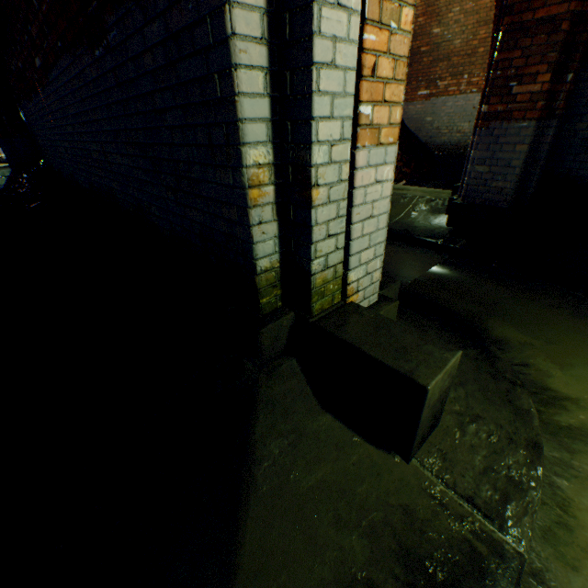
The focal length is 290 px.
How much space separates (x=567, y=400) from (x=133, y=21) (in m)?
3.57

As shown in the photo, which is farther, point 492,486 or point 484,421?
point 484,421

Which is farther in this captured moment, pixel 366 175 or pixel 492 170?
pixel 492 170

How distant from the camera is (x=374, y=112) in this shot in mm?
1420

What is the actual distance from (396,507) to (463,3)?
11047 mm

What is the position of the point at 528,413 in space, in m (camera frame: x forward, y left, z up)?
(1.80, -1.44, -0.73)

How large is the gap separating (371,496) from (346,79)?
190cm

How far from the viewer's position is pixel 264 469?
1.39 m

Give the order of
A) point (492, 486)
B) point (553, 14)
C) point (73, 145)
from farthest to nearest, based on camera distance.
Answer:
point (73, 145), point (553, 14), point (492, 486)

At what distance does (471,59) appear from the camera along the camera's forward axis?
8219mm

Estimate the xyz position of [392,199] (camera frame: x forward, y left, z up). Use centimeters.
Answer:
(582, -196, 186)

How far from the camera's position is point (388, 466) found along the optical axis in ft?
4.91

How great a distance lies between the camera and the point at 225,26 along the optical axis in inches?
43.8

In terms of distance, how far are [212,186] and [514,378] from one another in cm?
236

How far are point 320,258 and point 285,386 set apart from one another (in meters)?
0.74

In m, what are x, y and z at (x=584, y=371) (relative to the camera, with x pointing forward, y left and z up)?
(2.25, -2.22, -0.59)

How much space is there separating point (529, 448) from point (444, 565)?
84 centimetres

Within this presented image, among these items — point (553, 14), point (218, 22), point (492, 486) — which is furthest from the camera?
point (553, 14)

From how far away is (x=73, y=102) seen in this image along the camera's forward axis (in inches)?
127

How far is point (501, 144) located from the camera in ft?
13.2

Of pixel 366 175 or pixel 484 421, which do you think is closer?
pixel 366 175

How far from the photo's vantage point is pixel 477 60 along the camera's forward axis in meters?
8.15

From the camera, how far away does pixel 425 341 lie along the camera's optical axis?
152cm
